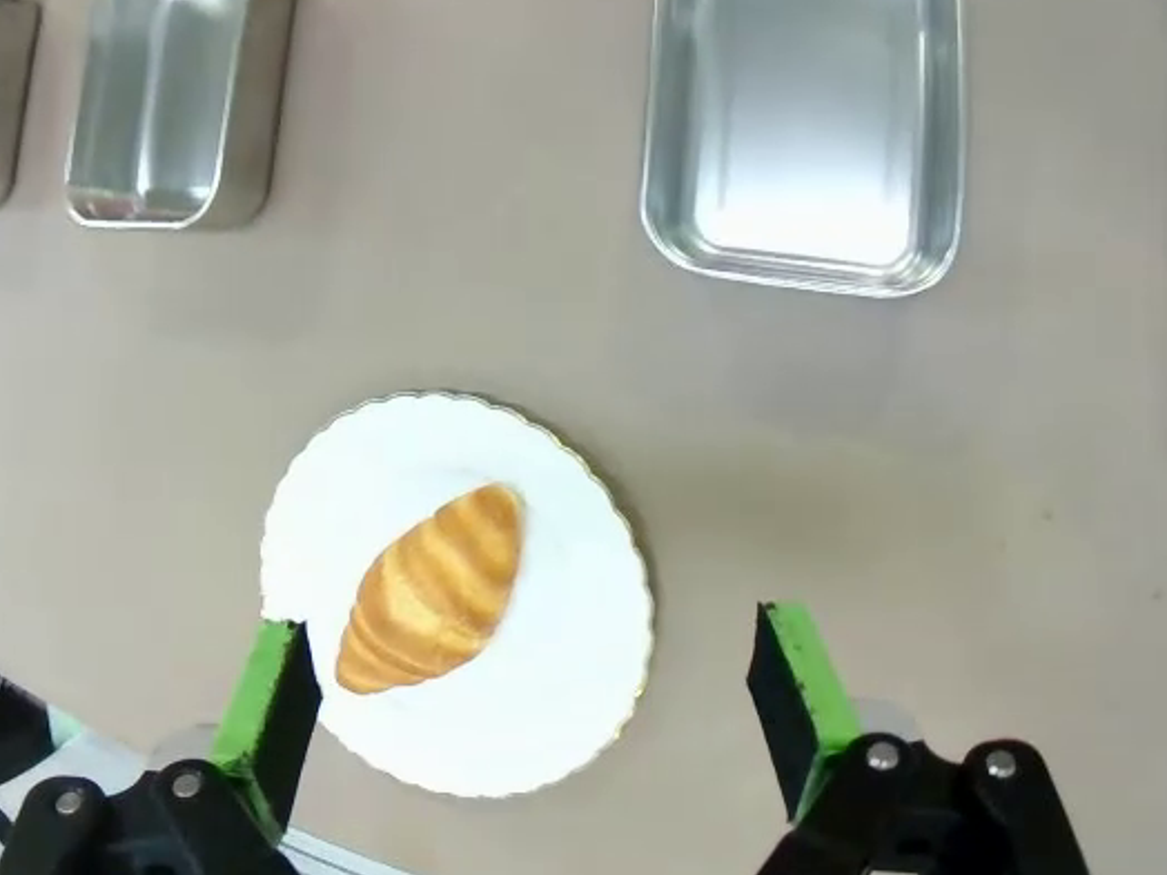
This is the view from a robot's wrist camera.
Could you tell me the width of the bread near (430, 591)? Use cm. Around 6.8 centimetres, I'd say.
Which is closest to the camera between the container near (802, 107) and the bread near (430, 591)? Pretty sure it's the container.
